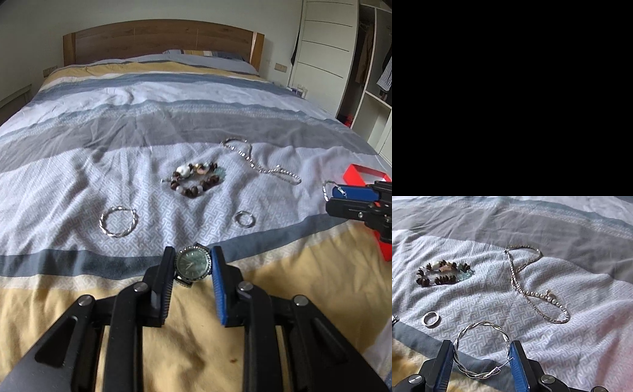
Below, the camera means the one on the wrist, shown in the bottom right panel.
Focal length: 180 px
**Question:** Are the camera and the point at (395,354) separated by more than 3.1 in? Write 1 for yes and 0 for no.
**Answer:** 1

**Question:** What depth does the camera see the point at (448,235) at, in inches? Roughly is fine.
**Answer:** ~13 in

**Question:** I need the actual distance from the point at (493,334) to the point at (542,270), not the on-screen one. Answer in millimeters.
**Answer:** ~118 mm

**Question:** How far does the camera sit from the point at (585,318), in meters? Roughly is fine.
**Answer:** ~0.20 m

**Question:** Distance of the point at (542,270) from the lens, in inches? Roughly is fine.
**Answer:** ~10 in

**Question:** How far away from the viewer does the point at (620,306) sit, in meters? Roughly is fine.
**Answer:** ~0.21 m

